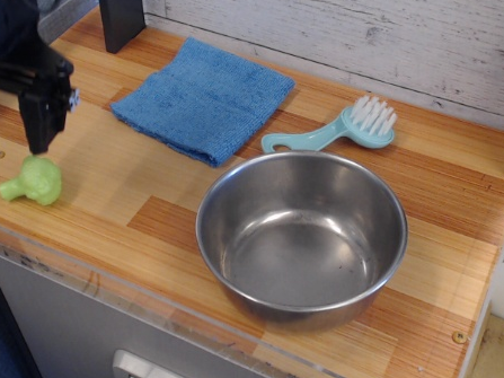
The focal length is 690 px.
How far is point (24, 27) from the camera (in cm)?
38.3
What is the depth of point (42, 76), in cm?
37.9
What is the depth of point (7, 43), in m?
0.371
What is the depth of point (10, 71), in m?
0.389
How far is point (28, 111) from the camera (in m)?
0.381
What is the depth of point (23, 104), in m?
0.379
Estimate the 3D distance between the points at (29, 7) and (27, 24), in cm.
1.0
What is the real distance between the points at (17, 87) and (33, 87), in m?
0.014
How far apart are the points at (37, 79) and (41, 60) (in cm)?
1.2
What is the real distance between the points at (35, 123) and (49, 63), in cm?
3.8
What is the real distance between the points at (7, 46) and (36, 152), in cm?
6.8
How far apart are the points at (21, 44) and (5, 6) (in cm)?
2.5
